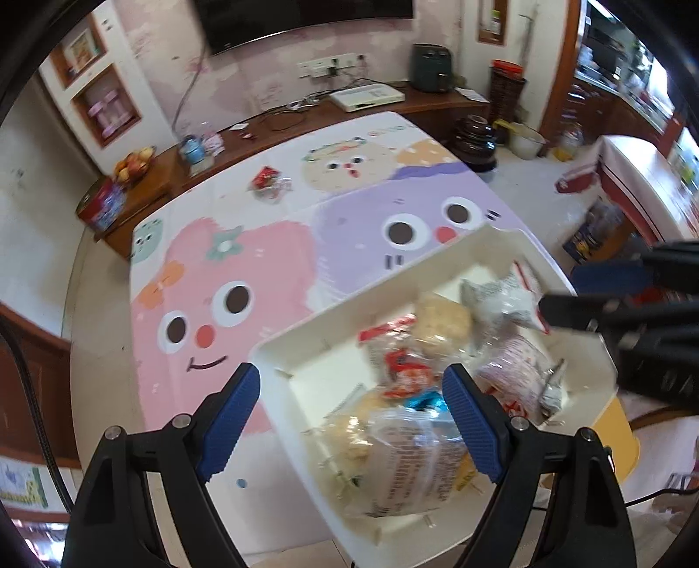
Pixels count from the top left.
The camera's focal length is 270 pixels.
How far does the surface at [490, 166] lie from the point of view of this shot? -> 1.204 m
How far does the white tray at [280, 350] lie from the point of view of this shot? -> 0.248 m
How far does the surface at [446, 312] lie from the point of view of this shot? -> 0.269 m
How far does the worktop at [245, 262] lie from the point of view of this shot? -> 0.375 m
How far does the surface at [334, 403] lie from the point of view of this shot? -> 0.280 m
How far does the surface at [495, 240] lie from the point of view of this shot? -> 0.285 m
